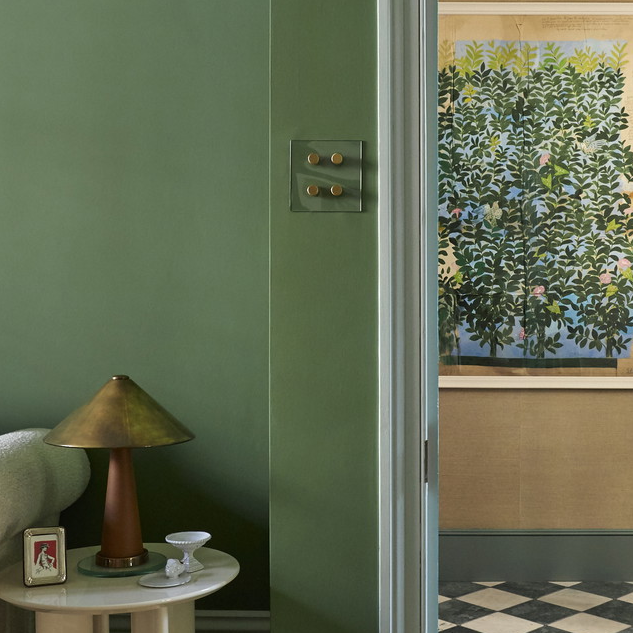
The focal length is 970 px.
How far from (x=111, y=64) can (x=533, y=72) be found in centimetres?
177

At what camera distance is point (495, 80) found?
378cm

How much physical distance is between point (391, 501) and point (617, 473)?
2040mm

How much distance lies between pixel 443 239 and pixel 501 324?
16.1 inches

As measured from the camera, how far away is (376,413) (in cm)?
209

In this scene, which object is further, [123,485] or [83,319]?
[83,319]

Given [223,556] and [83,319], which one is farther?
[83,319]

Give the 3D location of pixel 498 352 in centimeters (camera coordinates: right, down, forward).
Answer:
(72, 14, 383)

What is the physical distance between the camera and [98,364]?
276 centimetres

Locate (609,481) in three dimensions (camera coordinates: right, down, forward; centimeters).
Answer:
(116, 65, 380)

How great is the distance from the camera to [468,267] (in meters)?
3.83

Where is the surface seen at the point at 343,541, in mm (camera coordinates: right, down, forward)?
(59, 488, 2109)

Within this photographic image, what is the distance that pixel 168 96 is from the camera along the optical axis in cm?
273

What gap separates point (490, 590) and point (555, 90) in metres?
1.97

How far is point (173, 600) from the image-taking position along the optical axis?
1969 mm

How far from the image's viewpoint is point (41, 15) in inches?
108

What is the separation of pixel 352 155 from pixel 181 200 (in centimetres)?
80

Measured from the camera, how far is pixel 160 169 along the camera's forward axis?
273 centimetres

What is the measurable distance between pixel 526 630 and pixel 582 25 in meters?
2.29

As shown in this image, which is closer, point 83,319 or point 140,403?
point 140,403

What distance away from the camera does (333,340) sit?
2094 mm
